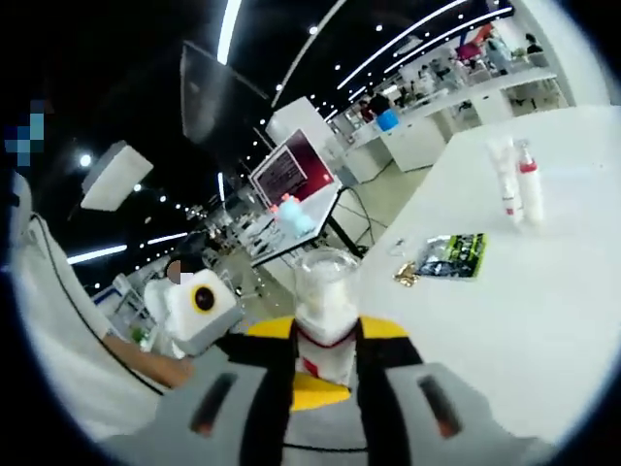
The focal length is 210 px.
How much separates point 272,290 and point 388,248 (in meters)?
2.452

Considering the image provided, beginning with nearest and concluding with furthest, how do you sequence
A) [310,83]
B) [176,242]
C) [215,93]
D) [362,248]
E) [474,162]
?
[215,93] < [474,162] < [362,248] < [310,83] < [176,242]

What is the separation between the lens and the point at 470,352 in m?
0.192

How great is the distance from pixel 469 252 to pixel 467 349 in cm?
20.3

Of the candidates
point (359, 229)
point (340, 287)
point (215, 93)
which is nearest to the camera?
point (340, 287)

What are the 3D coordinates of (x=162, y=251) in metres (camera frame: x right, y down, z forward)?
(-4.464, 0.678, 4.270)

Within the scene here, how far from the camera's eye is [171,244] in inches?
172.22

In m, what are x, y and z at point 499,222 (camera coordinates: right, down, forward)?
(0.382, -0.010, 0.322)

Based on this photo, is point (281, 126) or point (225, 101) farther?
point (281, 126)

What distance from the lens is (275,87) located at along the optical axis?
3.311 meters

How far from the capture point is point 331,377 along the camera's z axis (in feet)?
0.349

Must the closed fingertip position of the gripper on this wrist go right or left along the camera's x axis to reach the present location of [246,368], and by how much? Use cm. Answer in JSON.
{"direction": "left", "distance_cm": 3.8}

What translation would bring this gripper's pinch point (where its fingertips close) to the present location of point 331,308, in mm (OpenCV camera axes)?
(-8, -17, -37)

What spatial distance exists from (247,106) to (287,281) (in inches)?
64.12

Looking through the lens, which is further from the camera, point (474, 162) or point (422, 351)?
point (474, 162)

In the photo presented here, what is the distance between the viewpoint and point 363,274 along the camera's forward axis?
1.735 ft

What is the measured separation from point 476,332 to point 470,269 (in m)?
0.132

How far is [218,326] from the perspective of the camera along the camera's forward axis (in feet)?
0.495

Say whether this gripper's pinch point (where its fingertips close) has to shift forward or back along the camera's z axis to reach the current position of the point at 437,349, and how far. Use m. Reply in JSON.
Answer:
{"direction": "forward", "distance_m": 0.109}

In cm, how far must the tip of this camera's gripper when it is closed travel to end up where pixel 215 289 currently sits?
11.4

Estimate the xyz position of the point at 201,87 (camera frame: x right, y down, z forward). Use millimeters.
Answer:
(-385, -437, 436)

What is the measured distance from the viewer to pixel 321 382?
9.5 cm

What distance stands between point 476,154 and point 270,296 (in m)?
2.662

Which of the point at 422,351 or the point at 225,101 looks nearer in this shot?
the point at 422,351

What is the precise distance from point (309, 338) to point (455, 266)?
1.177 ft

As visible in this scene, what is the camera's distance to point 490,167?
473 millimetres

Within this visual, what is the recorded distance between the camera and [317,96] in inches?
185.85
